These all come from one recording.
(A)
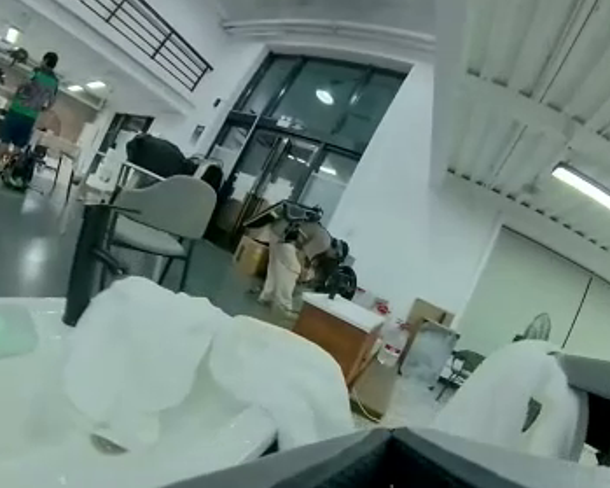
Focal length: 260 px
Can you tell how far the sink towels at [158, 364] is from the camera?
0.40 m
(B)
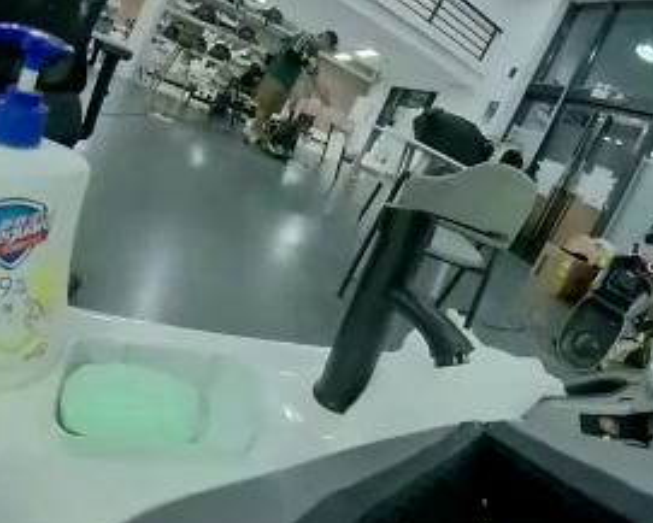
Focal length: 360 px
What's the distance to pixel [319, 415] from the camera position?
0.31 m
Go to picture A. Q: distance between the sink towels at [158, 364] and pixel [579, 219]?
4.29 m
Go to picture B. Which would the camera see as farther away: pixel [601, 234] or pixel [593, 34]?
pixel [593, 34]
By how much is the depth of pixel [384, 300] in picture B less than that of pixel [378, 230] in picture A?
3.69 m
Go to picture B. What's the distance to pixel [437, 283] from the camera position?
2.21 m
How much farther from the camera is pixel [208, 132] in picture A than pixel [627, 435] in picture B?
5.76 m
